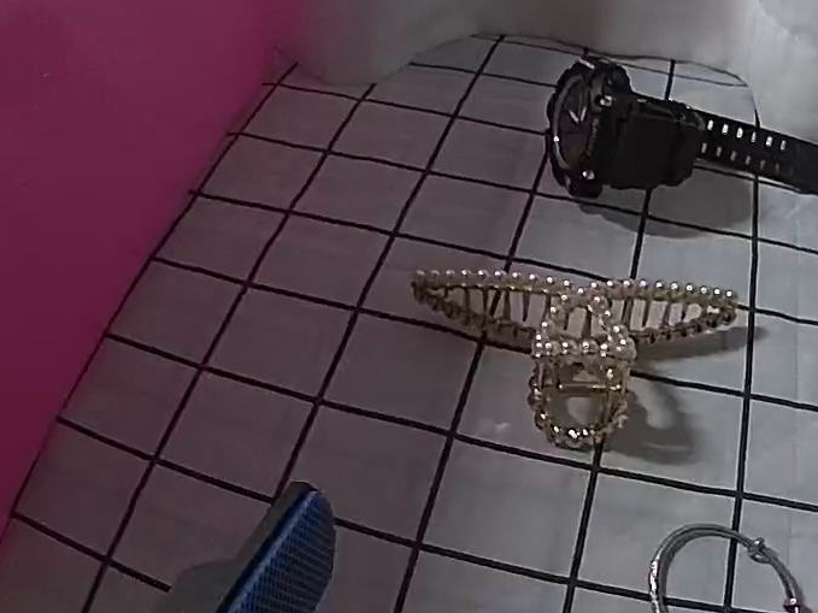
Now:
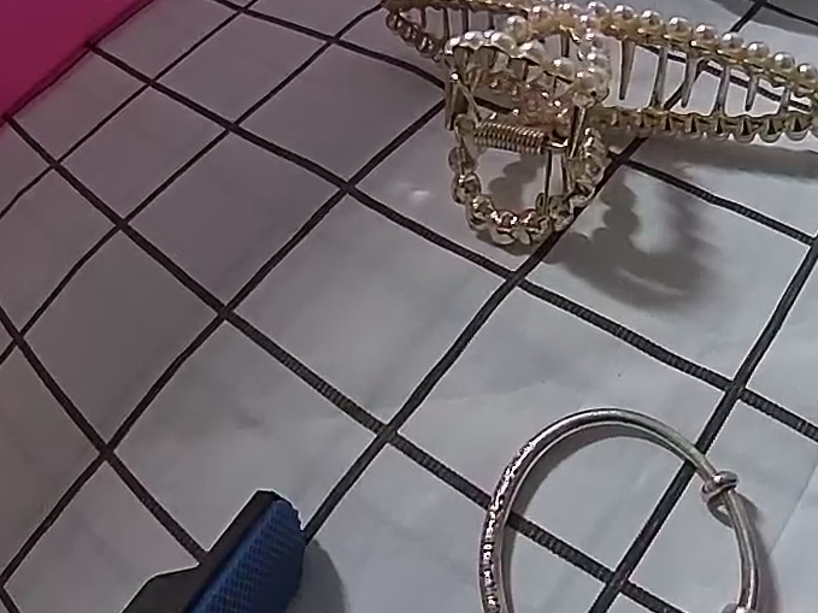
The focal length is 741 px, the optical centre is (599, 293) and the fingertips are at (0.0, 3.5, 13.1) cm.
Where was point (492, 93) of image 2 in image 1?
[568, 368]
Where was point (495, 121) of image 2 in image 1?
[572, 383]
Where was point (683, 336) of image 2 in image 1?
[699, 473]
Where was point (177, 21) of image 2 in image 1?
[185, 300]
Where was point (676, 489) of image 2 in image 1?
[732, 555]
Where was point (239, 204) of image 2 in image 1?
[371, 467]
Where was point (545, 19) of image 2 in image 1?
[570, 302]
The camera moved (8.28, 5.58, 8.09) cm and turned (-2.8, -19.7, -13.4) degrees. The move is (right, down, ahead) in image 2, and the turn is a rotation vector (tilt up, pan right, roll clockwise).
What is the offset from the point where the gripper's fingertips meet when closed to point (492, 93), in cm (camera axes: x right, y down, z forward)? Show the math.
In image 1: (568, 368)
Lens distortion: small
Corrected for the turn = (568, 368) rotated by (2.8, 19.7, 13.4) degrees = (814, 355)
Parallax in x = 814 - 492 = 322 px
Pixels from centre = 814 - 599 = 215 px
Depth = (focal length · move right - pixels from centre · move ahead) / parallax = (741 · 8.28 - 215 · 8.09) / 322 = (6135.48 - 1739.35) / 322 = 4396.13 / 322 = 13.7 cm
Right of the camera = (x - centre x) · depth / focal length = (492 - 599) · 13.7 / 741 = -2.0 cm
Down from the camera = (y - centre y) · depth / focal length = (93 - 293) · 13.7 / 741 = -3.7 cm
From the fingertips = (right, down, depth) - fingertips = (-2.0, -3.7, 13.7) - (0.0, 3.5, 13.1) = (-2.0, -7.2, 0.6) cm
If I closed now, would that point be between the fingertips? no
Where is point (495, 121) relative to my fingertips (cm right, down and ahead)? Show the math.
In image 1: (572, 383)
Lens distortion: small
Corrected for the turn = (572, 383) rotated by (2.8, 19.7, 13.4) degrees = (814, 371)
Parallax in x = 814 - 495 = 319 px
Pixels from centre = 814 - 599 = 215 px
Depth = (focal length · move right - pixels from centre · move ahead) / parallax = (741 · 8.28 - 215 · 8.09) / 319 = (6135.48 - 1739.35) / 319 = 4396.13 / 319 = 13.8 cm
Right of the camera = (x - centre x) · depth / focal length = (495 - 599) · 13.8 / 741 = -1.9 cm
Down from the camera = (y - centre y) · depth / focal length = (121 - 293) · 13.8 / 741 = -3.2 cm
From the fingertips = (right, down, depth) - fingertips = (-1.9, -3.2, 13.8) - (0.0, 3.5, 13.1) = (-1.9, -6.7, 0.7) cm
If I closed now, would that point be between the fingertips? no
